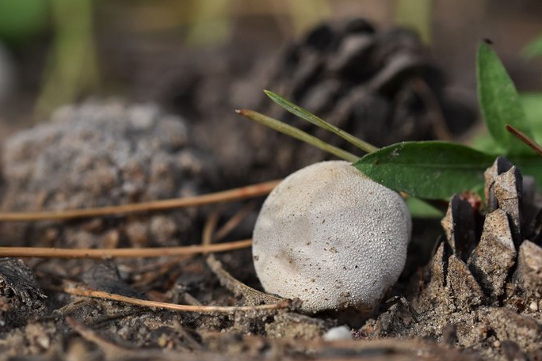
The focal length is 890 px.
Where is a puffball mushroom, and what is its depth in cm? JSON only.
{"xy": [330, 238], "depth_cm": 11.6}
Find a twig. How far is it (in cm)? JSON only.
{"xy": [173, 306], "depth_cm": 11.9}
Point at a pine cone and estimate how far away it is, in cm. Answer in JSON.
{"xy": [341, 95], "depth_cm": 16.3}
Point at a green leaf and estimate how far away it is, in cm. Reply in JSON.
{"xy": [427, 168], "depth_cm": 12.4}
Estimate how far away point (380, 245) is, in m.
0.117
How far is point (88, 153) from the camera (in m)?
0.149
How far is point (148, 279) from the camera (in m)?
0.133
